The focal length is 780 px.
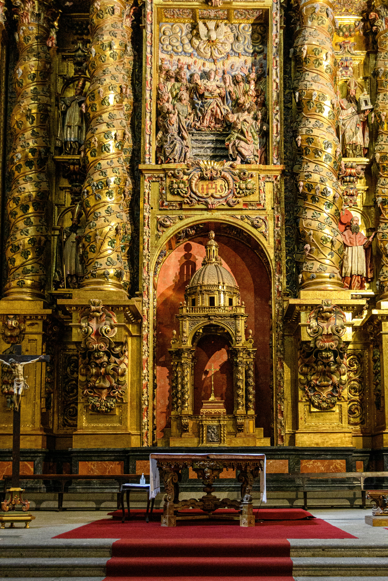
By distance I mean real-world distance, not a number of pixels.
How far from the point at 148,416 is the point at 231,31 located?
9096 mm

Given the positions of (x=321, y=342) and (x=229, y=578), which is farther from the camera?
(x=321, y=342)

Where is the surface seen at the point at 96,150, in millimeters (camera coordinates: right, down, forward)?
(-2072, -2966, 16469)

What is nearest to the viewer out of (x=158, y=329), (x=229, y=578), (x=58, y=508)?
(x=229, y=578)

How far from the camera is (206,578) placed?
26.3 ft

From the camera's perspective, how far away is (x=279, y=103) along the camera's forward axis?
57.3 feet

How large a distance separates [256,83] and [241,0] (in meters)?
1.87

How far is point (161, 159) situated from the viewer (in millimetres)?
17250

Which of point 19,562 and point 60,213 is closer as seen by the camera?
point 19,562

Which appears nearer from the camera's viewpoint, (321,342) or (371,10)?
(321,342)

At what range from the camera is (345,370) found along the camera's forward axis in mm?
15195

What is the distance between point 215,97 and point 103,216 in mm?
3982

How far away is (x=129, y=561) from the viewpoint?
27.1 ft

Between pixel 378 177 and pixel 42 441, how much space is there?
912 cm

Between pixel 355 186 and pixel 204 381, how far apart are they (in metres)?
5.54

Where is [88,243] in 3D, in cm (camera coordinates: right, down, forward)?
(-219, -98, 1611)

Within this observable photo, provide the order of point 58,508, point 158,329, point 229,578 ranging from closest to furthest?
point 229,578, point 58,508, point 158,329

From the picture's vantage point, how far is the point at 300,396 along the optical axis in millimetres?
15312

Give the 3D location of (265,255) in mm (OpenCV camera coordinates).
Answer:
(1550, -768, 16828)

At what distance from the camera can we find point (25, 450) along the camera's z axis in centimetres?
1534

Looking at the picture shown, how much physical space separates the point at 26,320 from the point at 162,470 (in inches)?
244

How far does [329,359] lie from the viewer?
15062 mm

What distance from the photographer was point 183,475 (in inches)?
591
